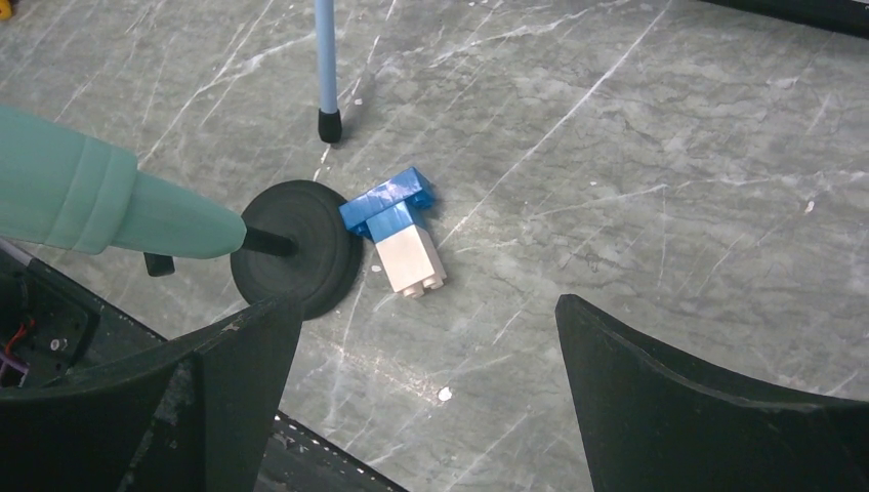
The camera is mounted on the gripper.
**Are my finger tips less than 200 millimeters off from the microphone at (93,200)? Write 1 for yes and 0 for no.**
1

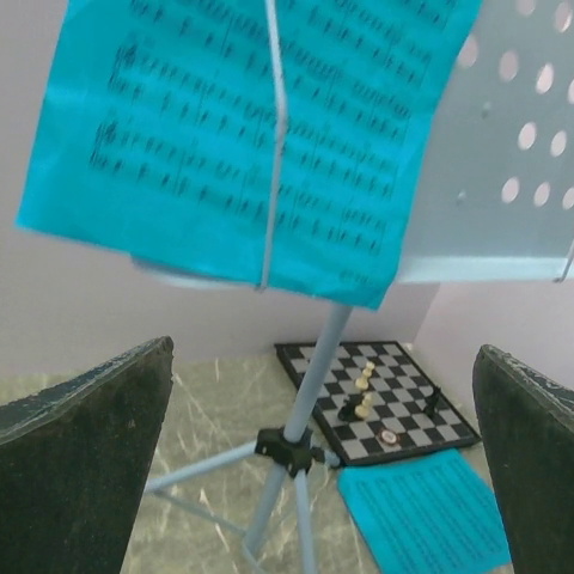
**Are my finger tips less than 170 millimeters off from the stand at (299,450)? Write 1 for yes and 0 for no.**
0

